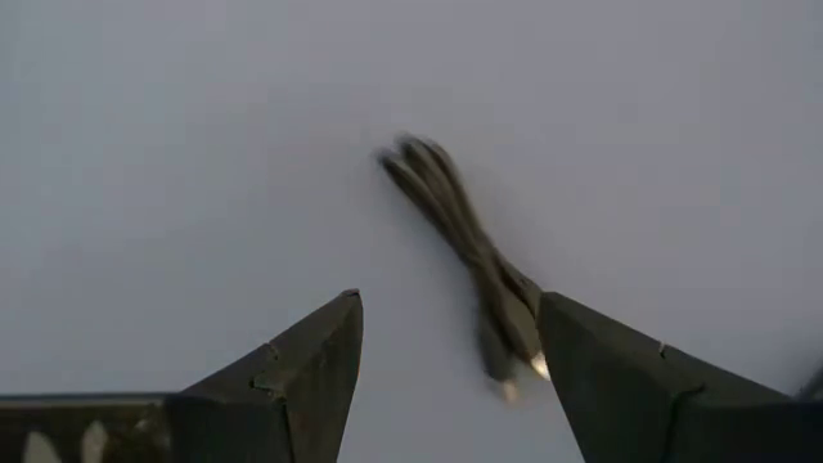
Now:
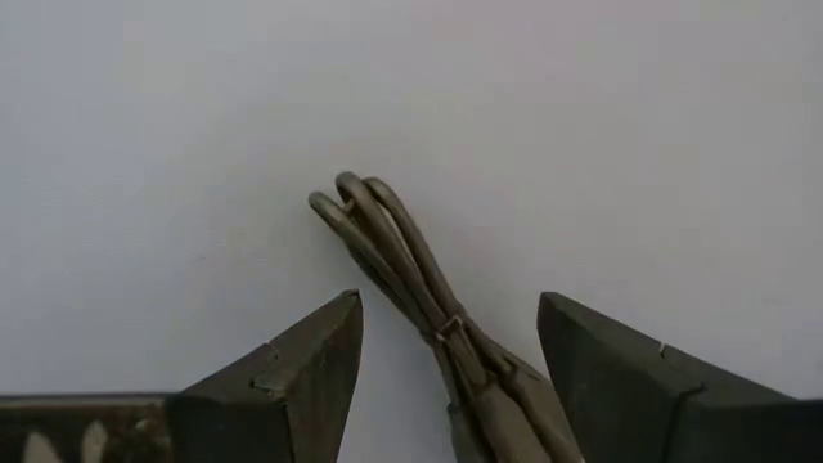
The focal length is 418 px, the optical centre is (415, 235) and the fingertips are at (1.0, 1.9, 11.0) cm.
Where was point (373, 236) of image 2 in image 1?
[429, 184]
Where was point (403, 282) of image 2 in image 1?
[447, 218]
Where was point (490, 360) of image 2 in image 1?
[510, 278]
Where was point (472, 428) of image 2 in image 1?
[494, 326]
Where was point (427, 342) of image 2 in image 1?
[461, 260]
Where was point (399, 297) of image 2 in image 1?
[443, 230]
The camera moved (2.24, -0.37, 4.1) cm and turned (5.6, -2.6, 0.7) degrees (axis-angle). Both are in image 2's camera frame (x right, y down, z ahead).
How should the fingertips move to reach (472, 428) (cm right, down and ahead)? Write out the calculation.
Same point in image 1: (494, 326)
Lens distortion: small
With the camera's turn undone = (494, 326) rotated by (-5.6, 2.6, -0.7) degrees = (518, 370)
Shift in y = 370 - 428 = -58 px
Pixels from centre = 370 - 235 = 135 px
Depth = (focal length × move down - pixels from centre × move ahead) / shift = (418 × (-0.37) - 135 × 4.1) / (-58) = (-154.66 - 553.5) / (-58) = -708.16 / (-58) = 12.2 cm
Right of the camera = (x - centre x) × depth / focal length = (472 - 415) × 12.2 / 418 = 1.7 cm
Down from the camera = (y - centre y) × depth / focal length = (428 - 235) × 12.2 / 418 = 5.6 cm
From the fingertips = (right, down, depth) - fingertips = (1.7, 5.6, 12.2) - (1.0, 1.9, 11.0) = (0.7, 3.7, 1.2) cm
Is that point where the fingertips would close? no
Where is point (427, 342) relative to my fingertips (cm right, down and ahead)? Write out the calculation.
Same point in image 1: (461, 260)
Lens distortion: small
With the camera's turn undone = (461, 260) rotated by (-5.6, 2.6, -0.7) degrees = (481, 301)
Shift in x = 481 - 427 = 54 px
Pixels from centre = 481 - 415 = 66 px
Depth = (focal length × move right - pixels from centre × move ahead) / shift = (418 × 2.24 - 66 × 4.1) / 54 = (936.32 - 270.6) / 54 = 665.72 / 54 = 12.3 cm
Right of the camera = (x - centre x) × depth / focal length = (427 - 415) × 12.3 / 418 = 0.4 cm
Down from the camera = (y - centre y) × depth / focal length = (342 - 235) × 12.3 / 418 = 3.1 cm
From the fingertips = (right, down, depth) - fingertips = (0.4, 3.1, 12.3) - (1.0, 1.9, 11.0) = (-0.6, 1.2, 1.3) cm
Is that point where the fingertips would close? maybe
